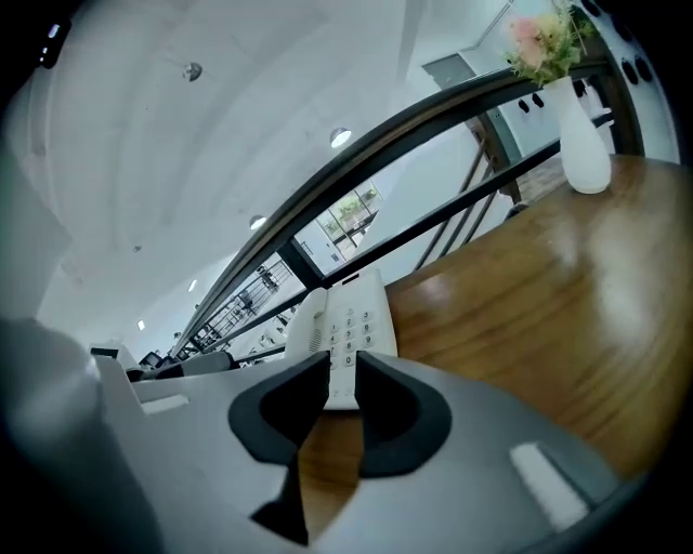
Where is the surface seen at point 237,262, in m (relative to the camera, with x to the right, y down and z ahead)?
(-0.433, -0.050, 0.593)

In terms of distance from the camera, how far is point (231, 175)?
3416 mm

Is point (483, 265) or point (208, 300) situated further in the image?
point (208, 300)

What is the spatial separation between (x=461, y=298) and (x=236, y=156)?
502.2cm

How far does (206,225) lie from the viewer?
3.775 m

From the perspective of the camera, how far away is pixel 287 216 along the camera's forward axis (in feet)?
1.617

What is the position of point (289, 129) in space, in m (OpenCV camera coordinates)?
(-1.391, -3.680, 3.210)

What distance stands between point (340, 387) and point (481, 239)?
444mm

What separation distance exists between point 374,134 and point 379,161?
0.075 m

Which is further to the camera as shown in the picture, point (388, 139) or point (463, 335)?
point (388, 139)

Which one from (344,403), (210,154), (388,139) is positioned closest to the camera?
(344,403)

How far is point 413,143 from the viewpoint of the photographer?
1.173 ft

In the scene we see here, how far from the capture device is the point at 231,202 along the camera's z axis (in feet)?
13.071

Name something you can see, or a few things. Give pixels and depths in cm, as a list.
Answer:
- telephone [347, 329]: 28.9 cm

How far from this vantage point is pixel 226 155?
2.882 metres

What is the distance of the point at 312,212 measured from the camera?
488 millimetres

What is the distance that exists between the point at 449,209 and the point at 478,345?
408 millimetres

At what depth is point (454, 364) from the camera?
0.595 ft
